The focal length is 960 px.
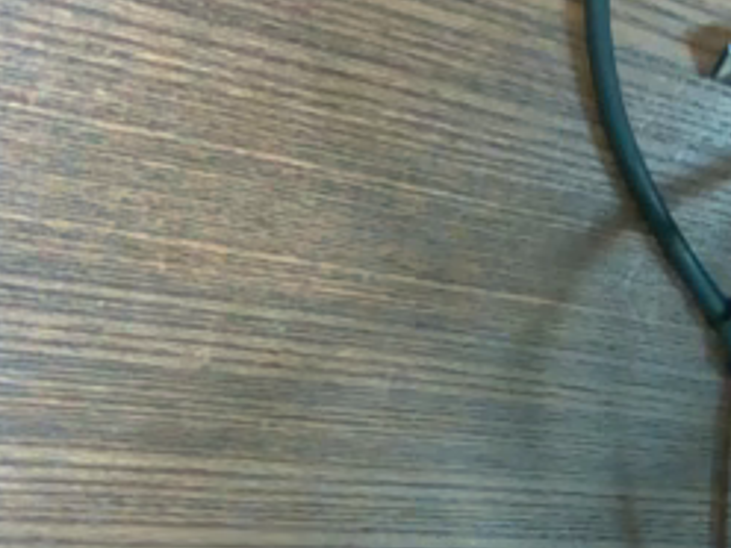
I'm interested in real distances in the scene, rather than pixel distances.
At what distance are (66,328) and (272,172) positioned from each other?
0.037 metres

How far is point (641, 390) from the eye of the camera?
17.5cm

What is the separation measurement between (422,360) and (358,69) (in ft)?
0.161

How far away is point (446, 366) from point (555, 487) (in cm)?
3.5

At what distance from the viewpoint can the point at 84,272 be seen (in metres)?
0.144

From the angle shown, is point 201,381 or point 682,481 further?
point 682,481

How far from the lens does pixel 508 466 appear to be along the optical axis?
172 millimetres

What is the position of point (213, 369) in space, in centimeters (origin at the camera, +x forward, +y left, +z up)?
(15.3, 2.3, -1.5)

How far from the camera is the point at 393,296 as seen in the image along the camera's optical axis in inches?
6.20

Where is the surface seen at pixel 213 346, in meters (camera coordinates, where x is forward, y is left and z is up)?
(0.152, 0.023, -0.011)

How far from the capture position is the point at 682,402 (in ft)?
0.585

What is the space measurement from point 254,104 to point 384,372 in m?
0.048

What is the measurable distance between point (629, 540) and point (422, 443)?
0.052 m

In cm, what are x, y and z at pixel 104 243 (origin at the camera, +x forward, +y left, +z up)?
(14.4, 3.7, 0.4)

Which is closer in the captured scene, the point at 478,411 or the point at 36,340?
the point at 36,340

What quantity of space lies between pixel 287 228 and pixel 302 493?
4.6cm

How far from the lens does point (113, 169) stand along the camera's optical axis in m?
0.142

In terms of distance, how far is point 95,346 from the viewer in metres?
0.148

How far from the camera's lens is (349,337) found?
157 mm

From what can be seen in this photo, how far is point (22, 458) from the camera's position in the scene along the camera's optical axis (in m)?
0.149
